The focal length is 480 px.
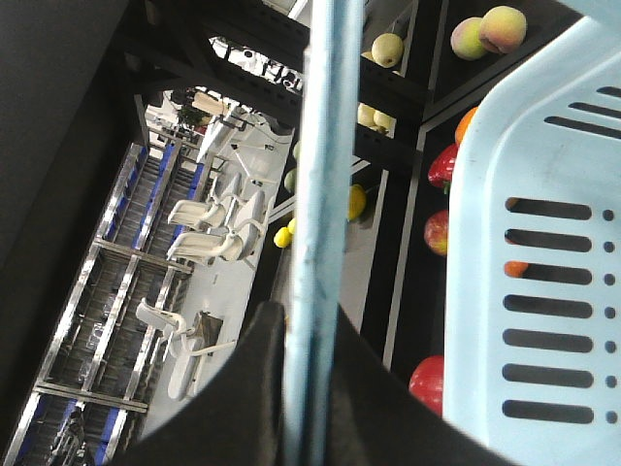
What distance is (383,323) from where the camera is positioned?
85.5 cm

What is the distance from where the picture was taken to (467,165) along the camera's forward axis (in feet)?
0.811

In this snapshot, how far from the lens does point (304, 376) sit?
0.087 m

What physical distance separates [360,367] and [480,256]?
0.574 ft

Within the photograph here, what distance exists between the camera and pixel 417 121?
0.972 m

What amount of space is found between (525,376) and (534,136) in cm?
11.7

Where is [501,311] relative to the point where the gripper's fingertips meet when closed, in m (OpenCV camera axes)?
(0.099, 0.019, 0.117)

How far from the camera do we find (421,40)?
3.516 feet

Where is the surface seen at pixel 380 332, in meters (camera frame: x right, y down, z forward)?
(0.144, 0.213, 0.847)

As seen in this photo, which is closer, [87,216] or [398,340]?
[398,340]

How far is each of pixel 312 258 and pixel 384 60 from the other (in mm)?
1238

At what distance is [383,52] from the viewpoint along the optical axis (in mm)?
1226

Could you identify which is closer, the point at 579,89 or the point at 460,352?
the point at 579,89

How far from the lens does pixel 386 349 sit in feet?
2.471

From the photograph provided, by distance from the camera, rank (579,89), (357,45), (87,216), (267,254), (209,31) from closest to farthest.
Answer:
(357,45) → (579,89) → (209,31) → (87,216) → (267,254)

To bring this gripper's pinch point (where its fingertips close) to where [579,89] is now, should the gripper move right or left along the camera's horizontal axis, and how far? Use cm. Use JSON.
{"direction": "right", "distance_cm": 11.1}

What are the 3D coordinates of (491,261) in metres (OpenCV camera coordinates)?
(0.096, 0.025, 0.240)

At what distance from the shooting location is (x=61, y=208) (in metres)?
0.928

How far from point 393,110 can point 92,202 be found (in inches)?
26.21

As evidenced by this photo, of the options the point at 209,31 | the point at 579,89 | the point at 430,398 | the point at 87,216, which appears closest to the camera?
the point at 579,89

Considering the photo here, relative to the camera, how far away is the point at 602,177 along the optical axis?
24.0 centimetres

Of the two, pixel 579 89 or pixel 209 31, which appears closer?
pixel 579 89

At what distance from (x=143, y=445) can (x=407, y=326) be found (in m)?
0.734

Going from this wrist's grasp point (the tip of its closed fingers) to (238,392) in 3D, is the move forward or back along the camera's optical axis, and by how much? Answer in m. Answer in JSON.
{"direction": "back", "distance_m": 0.044}

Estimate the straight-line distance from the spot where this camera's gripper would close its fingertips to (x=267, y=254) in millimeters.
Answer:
1435

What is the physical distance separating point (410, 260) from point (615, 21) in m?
0.652

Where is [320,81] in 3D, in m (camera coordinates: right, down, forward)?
(0.004, -0.023, 0.083)
